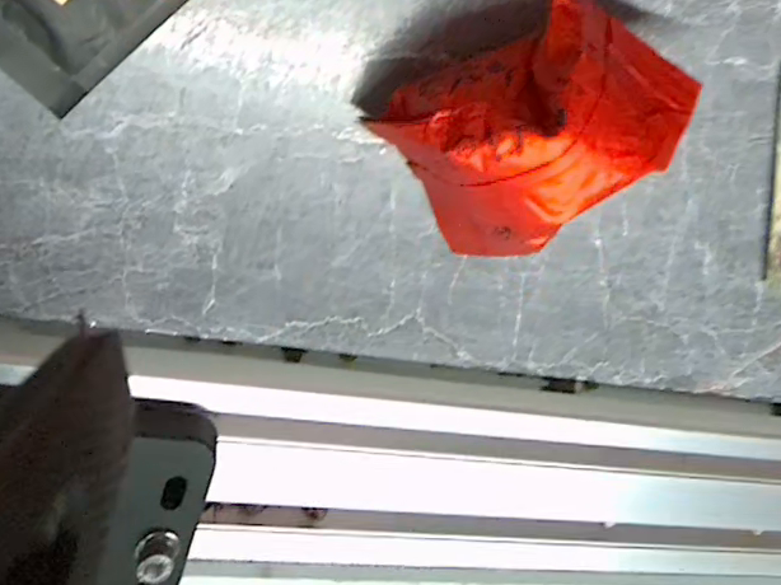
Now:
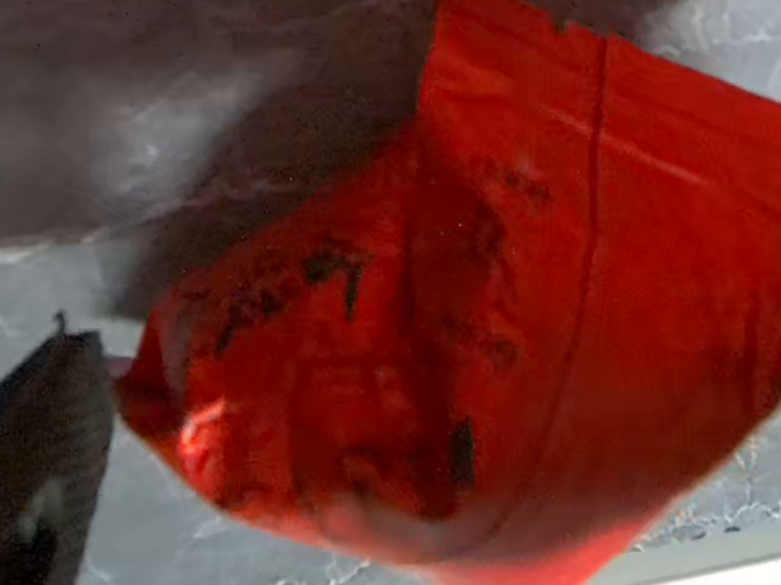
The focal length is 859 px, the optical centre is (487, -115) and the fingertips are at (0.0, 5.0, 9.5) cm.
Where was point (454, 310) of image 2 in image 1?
[555, 84]
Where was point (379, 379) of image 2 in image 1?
[519, 106]
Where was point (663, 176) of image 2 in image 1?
[629, 72]
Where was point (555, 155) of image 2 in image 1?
[597, 42]
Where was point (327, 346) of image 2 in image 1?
[499, 94]
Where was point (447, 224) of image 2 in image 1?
[561, 44]
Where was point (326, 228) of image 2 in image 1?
[494, 60]
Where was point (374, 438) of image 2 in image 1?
[522, 120]
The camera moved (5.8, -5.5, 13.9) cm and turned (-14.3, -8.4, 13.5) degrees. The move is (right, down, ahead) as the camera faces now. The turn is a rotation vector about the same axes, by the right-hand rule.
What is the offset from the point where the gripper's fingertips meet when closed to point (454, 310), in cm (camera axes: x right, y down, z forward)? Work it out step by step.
In image 1: (555, 84)
Lens distortion: small
Without the rotation = (555, 84) rotated by (14.3, 8.4, -13.5) degrees = (700, -166)
Parallax in y = -166 - 310 = -476 px
Pixels from centre = -166 - (-115) = -51 px
Depth = (focal length * move down - pixels from centre * move ahead) / parallax = (859 * (-5.5) - (-51) * 13.9) / (-476) = (-4724.5 - (-708.9)) / (-476) = -4015.6 / (-476) = 8.4 cm
Right of the camera ~ -0.3 cm
Down from the camera ~ 3.9 cm
From the fingertips = (right, down, depth) - fingertips = (-0.3, 3.9, 8.4) - (0.0, 5.0, 9.5) = (-0.3, -1.1, -1.1) cm
Would the fingertips close on that exact spot? maybe
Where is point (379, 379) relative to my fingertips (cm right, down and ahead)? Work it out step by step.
In image 1: (519, 106)
Lens distortion: small
Without the rotation = (519, 106) rotated by (14.3, 8.4, -13.5) degrees = (669, -138)
Parallax in y = -138 - 379 = -517 px
Pixels from centre = -138 - (-115) = -23 px
Depth = (focal length * move down - pixels from centre * move ahead) / parallax = (859 * (-5.5) - (-23) * 13.9) / (-517) = (-4724.5 - (-319.7)) / (-517) = -4404.8 / (-517) = 8.5 cm
Right of the camera ~ -1.1 cm
Down from the camera ~ 4.6 cm
From the fingertips = (right, down, depth) - fingertips = (-1.1, 4.6, 8.5) - (0.0, 5.0, 9.5) = (-1.1, -0.4, -1.0) cm
Would the fingertips close on that exact spot? yes
